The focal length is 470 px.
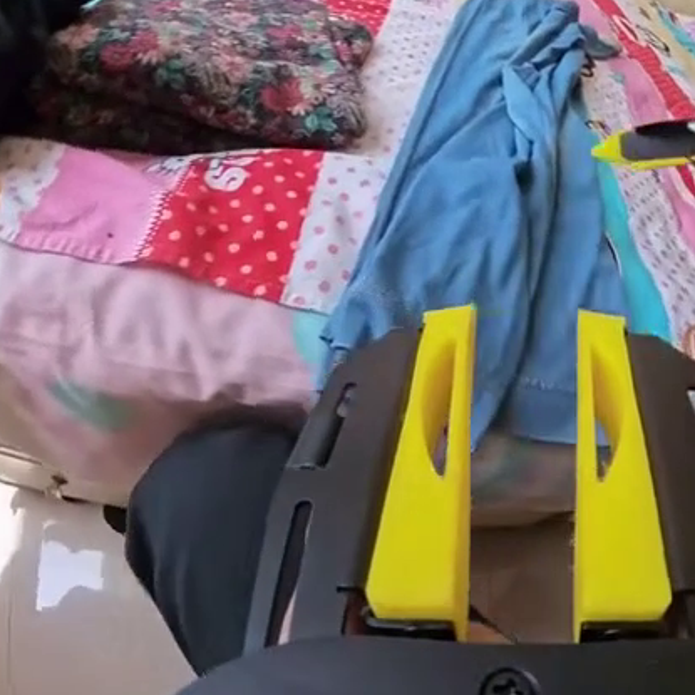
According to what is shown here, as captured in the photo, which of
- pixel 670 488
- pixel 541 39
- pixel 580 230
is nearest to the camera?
pixel 670 488

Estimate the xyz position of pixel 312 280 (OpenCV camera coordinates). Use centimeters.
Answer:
(-2.4, -4.3, 31.2)

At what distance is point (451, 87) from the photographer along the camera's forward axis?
0.47 metres

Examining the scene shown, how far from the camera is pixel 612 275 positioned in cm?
34.7

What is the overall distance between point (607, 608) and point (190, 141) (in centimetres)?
42.5

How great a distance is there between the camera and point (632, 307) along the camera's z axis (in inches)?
13.20

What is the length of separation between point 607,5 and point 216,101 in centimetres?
121.2

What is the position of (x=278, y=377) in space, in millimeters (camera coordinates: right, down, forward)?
(-43, 18, 298)

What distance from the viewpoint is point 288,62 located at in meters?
0.39

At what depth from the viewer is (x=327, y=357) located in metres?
0.30

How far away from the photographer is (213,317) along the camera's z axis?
297 millimetres

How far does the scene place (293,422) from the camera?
31.5cm

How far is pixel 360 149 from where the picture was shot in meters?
0.40

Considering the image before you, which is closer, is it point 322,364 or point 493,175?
point 322,364

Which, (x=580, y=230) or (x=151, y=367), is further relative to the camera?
(x=580, y=230)

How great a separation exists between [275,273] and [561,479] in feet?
0.88

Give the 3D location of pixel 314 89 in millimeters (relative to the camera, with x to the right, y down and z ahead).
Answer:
(-41, -216, 379)

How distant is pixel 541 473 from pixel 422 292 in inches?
6.70

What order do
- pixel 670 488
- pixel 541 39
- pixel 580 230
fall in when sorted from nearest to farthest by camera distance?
pixel 670 488 → pixel 580 230 → pixel 541 39

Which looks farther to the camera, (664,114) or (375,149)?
(664,114)

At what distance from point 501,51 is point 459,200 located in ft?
1.19

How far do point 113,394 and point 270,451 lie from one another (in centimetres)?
11.3

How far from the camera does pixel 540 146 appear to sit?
42.6cm
